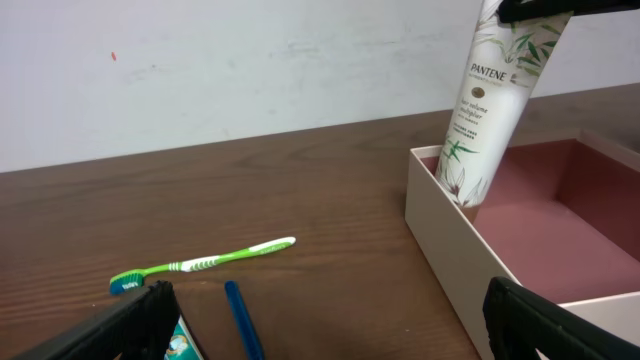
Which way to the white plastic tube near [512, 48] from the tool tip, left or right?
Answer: right
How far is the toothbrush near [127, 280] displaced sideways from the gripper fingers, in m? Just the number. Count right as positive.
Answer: -0.190
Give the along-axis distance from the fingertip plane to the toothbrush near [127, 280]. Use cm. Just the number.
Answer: 16.8
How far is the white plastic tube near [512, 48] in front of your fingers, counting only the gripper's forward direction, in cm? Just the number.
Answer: 16.2
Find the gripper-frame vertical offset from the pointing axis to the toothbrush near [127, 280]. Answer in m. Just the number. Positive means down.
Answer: 0.153
